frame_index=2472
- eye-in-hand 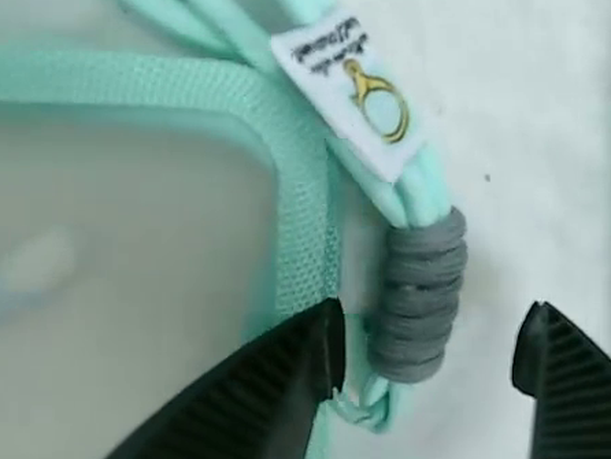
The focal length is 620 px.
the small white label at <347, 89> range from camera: 118 mm
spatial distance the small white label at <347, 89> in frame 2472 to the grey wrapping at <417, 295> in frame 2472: 45 mm
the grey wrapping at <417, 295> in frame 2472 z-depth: 129 mm
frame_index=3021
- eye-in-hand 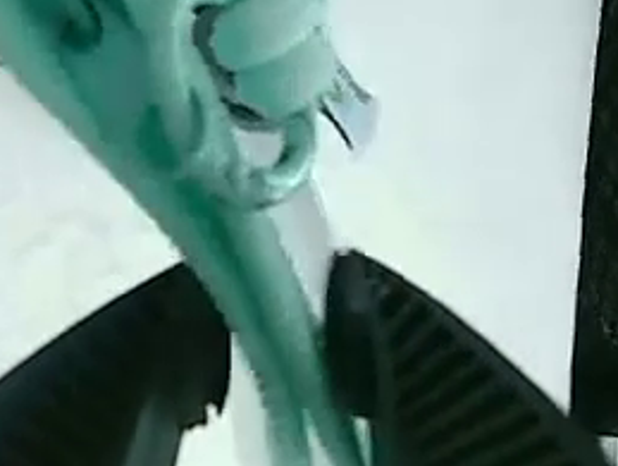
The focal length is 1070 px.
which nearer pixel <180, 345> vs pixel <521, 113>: pixel <180, 345>
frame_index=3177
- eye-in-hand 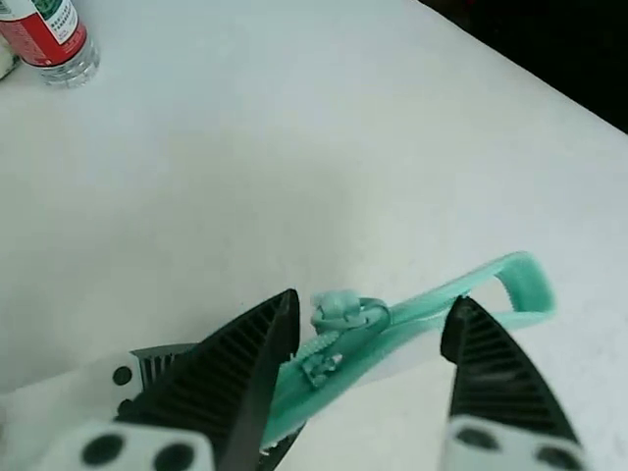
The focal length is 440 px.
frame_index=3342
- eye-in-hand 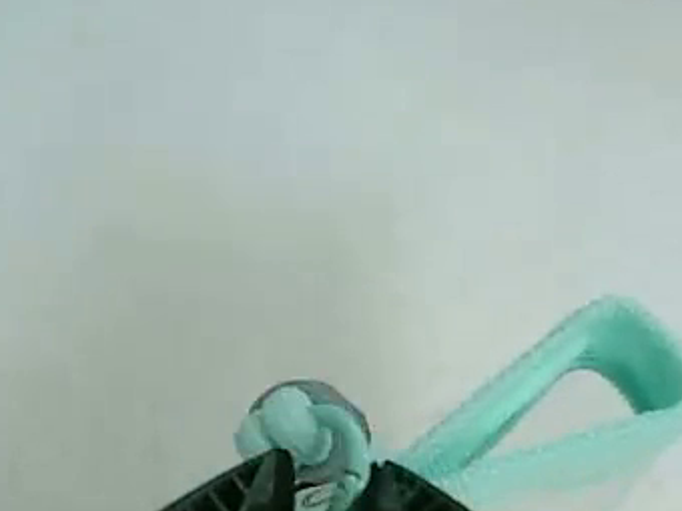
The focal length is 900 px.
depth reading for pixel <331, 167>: 389 mm
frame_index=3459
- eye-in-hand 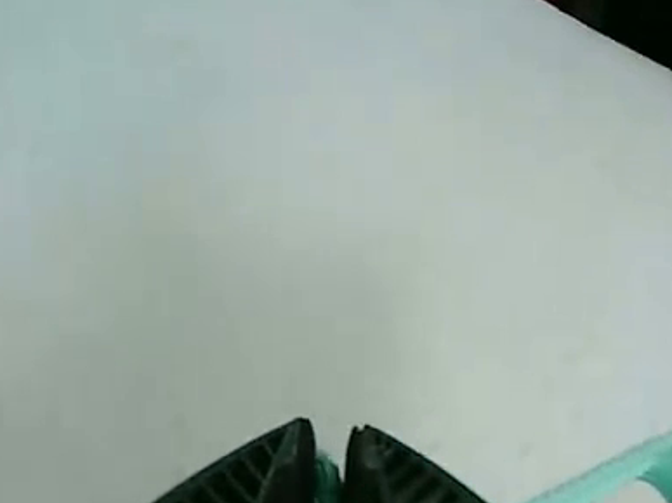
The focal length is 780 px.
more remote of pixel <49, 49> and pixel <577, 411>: pixel <49, 49>
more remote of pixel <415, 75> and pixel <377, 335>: pixel <415, 75>
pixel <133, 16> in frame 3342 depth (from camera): 433 mm
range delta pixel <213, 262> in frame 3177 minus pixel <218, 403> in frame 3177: 273 mm
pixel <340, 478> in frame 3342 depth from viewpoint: 148 mm
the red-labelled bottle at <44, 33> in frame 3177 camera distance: 358 mm
